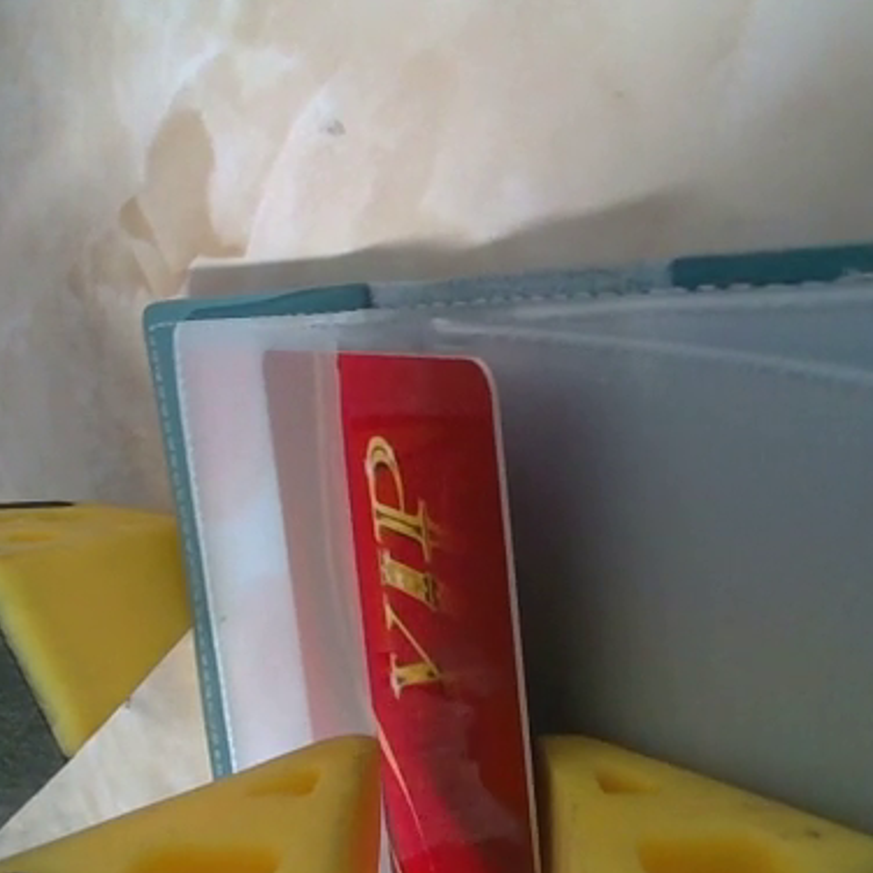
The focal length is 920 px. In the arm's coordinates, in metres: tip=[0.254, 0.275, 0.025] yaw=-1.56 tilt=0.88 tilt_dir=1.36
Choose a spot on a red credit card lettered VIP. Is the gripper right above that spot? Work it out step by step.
Red credit card lettered VIP: at (433, 632)
Going straight down, the gripper lands at: (461, 779)
Error right in the picture ≈ -0.003 m
Error up in the picture ≈ 0.016 m
Picture right, in the arm's axes = (cos(yaw), sin(yaw)) = (cos(-1.56), sin(-1.56)) = (0.011, -1.000)
Picture up, in the arm's axes = (-sin(yaw), cos(yaw)) = (1.000, 0.011)
Move = error right × picture right + error up × picture up = -0.003 × (0.011, -1.000) + 0.016 × (1.000, 0.011) = (0.016, 0.003) m
Target = tip + move = (0.254, 0.275) + (0.016, 0.003) = (0.270, 0.278) m
Length of the move = √(0.016² + 0.003²) = 0.016 m
Lined up (within 0.02 m)? 0.016 < 0.02, so yes
